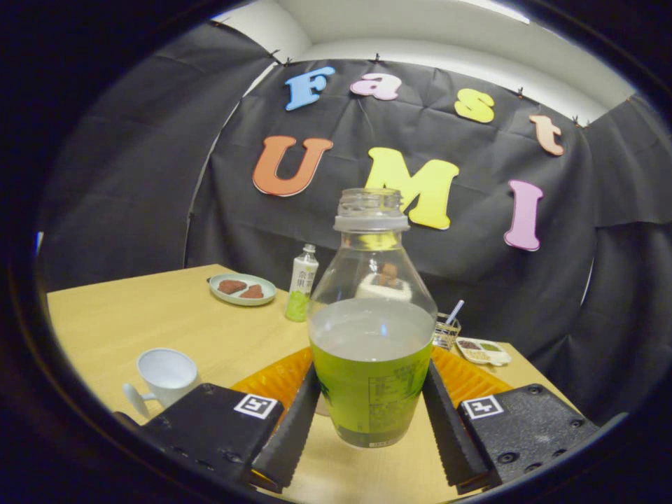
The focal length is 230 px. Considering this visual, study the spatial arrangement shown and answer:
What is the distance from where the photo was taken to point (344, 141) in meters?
0.776

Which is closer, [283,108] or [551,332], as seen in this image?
[551,332]

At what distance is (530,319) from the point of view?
56.6 centimetres

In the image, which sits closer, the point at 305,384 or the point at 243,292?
the point at 305,384

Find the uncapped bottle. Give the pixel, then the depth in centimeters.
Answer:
[370,337], 8.3 centimeters

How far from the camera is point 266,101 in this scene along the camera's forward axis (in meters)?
0.847

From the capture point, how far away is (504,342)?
596 millimetres

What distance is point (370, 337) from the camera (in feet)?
0.272

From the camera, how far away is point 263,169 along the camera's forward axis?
2.722 ft

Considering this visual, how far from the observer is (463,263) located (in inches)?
25.66

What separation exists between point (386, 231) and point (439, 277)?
0.666 meters

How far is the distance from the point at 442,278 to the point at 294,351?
20.60 inches

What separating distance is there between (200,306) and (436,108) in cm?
116.1

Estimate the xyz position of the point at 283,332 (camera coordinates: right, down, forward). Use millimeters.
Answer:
(-126, 204, 472)

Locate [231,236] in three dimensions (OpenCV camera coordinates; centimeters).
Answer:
(-42.9, -7.4, 84.6)

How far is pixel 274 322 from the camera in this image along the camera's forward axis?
1.682ft

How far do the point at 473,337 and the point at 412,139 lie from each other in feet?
2.898

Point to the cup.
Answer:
(165,375)

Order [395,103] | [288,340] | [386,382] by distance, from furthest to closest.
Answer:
[395,103] > [288,340] > [386,382]

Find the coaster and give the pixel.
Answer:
[323,408]
